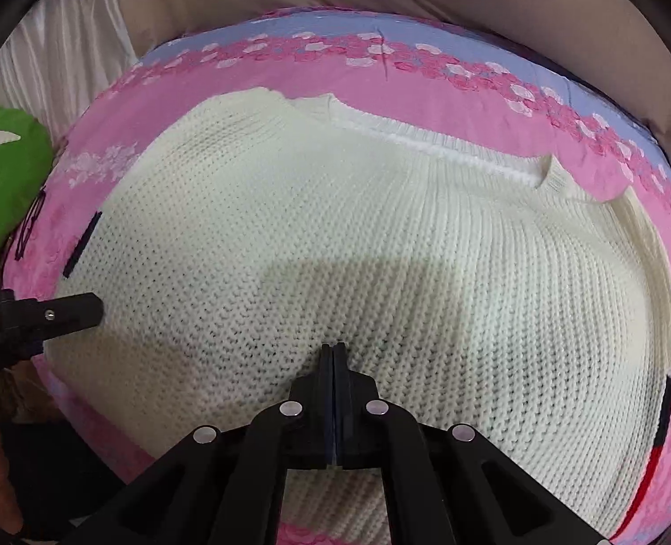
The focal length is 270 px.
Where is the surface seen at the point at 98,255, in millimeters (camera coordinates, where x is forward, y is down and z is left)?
(118, -12, 140)

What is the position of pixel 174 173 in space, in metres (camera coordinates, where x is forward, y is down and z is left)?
(0.143, -0.063, 0.099)

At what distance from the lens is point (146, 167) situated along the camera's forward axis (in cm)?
14.1

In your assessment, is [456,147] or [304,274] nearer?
[304,274]

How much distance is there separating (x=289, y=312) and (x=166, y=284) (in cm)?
6.5

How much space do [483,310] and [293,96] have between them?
255 mm

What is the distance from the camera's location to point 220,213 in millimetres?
137

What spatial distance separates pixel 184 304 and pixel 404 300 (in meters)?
0.102

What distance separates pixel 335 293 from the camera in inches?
4.77

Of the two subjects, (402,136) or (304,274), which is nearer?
(304,274)

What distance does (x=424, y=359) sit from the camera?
0.105m

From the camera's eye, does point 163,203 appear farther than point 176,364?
Yes

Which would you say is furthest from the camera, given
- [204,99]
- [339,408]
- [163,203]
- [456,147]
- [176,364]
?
[204,99]

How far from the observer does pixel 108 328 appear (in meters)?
0.110

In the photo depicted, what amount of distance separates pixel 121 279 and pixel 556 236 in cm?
24.5

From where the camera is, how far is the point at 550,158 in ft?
0.555

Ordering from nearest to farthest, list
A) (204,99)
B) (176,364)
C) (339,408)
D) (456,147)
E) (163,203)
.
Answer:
(339,408) → (176,364) → (163,203) → (456,147) → (204,99)

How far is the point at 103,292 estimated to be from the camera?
0.114 metres

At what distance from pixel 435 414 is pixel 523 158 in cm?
22.2

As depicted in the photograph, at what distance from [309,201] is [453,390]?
0.115m

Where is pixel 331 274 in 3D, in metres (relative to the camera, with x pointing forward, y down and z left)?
(0.125, 0.001, 0.002)

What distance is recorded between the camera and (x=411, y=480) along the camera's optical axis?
4.7 cm

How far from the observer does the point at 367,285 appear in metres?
0.121
